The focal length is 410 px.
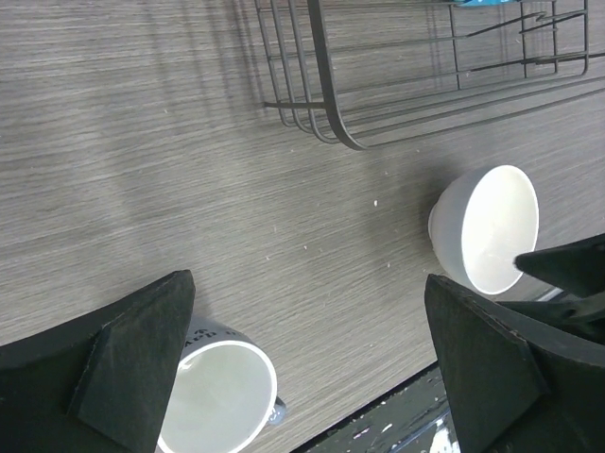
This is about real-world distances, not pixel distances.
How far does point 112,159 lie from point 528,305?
286mm

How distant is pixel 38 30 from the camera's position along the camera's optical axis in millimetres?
230

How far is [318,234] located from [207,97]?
5.38 inches

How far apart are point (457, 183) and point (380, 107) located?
97 mm

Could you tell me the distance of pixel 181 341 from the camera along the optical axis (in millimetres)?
135

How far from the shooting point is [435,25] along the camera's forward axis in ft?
1.24

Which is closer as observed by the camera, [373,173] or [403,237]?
[373,173]

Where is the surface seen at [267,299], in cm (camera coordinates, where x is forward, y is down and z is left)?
(32.3, 5.8, 2.8)

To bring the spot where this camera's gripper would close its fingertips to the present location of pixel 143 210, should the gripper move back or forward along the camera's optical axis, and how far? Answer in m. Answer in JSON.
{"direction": "forward", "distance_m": 0.120}

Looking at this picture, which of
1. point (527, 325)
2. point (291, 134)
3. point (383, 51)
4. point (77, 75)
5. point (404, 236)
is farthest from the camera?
point (404, 236)

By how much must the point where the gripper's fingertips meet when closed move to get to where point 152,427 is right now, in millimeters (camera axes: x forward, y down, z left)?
(-38, 36, 42)

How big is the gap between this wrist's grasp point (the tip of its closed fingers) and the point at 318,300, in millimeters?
205

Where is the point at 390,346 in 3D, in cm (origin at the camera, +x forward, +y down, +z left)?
(40.0, 11.9, -8.8)

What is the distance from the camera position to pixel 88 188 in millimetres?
252

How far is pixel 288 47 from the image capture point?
0.31 metres

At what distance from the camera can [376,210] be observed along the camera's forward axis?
14.57 inches

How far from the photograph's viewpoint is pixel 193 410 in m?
0.23

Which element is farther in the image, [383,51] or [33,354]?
[383,51]

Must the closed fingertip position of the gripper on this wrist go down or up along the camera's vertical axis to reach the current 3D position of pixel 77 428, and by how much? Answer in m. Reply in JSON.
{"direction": "down", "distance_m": 0.019}

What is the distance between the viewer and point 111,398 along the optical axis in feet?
0.29

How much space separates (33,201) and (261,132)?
0.497 ft

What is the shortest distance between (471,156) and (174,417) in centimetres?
36.9

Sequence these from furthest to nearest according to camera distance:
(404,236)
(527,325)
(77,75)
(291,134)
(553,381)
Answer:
(404,236) → (291,134) → (77,75) → (527,325) → (553,381)

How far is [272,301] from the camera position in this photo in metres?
0.33

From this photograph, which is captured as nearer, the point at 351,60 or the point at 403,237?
the point at 351,60

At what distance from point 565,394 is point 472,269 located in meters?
0.34

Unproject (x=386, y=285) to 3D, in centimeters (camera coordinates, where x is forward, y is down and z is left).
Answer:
(38.7, 5.6, -8.0)
